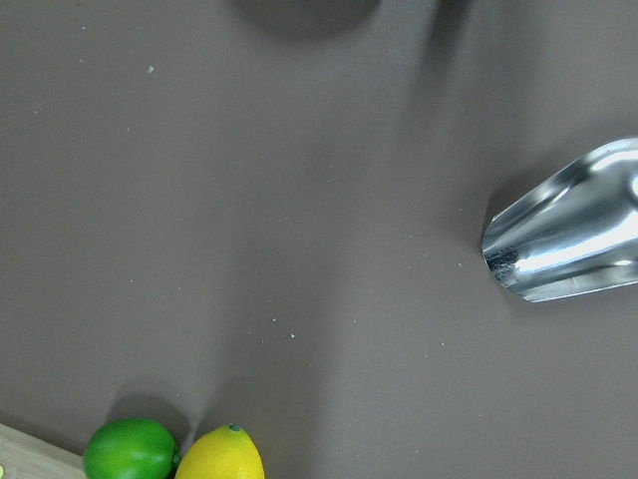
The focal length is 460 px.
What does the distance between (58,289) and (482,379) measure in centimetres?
35.2

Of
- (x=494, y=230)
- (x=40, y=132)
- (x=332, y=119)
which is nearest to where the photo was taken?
(x=494, y=230)

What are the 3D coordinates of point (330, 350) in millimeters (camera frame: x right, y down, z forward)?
(8, 89, 364)

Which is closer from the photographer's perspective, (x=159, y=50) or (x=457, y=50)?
(x=457, y=50)

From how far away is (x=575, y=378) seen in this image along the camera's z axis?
0.346 metres

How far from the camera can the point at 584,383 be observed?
34.6 centimetres

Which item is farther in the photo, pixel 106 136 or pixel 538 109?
pixel 106 136

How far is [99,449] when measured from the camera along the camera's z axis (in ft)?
1.106

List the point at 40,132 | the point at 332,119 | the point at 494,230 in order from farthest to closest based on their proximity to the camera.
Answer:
the point at 40,132, the point at 332,119, the point at 494,230

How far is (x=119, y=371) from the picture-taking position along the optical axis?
38.1 centimetres

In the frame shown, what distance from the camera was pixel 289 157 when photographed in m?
0.367

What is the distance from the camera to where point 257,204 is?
369 millimetres

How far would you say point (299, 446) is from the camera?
0.367 meters

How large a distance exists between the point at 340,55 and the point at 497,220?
0.175 metres

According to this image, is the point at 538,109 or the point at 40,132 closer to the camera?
the point at 538,109

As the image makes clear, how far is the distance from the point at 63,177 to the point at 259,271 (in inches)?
7.27

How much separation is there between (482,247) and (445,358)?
0.090m

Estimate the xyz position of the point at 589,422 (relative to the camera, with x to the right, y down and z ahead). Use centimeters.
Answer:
(20.3, 13.9, 34.5)

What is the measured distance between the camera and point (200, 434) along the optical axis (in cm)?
37.4

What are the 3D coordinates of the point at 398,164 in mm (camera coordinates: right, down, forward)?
(61, -57, 358)

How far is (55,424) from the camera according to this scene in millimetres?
387

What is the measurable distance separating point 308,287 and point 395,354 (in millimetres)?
85

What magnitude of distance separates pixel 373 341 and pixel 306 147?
0.162 metres
